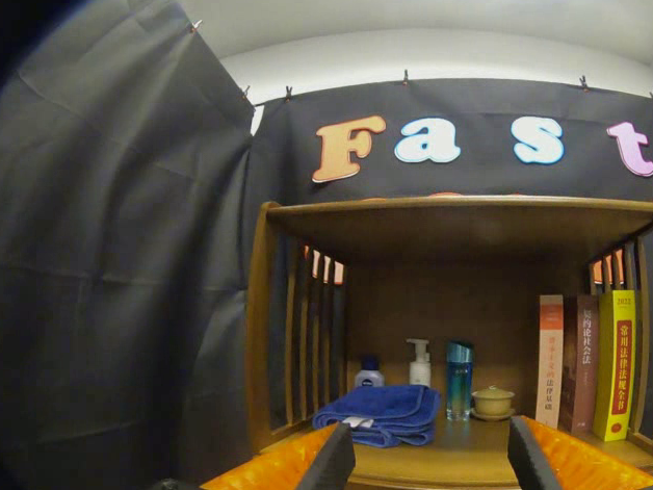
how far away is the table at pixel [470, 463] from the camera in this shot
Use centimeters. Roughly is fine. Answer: 34
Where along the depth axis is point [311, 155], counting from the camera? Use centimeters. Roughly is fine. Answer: 134
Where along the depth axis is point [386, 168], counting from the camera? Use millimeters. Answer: 1199
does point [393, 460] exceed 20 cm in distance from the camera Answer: Yes
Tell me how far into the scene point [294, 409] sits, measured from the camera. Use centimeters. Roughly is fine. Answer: 52
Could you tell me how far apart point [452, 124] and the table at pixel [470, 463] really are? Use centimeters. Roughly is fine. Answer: 127
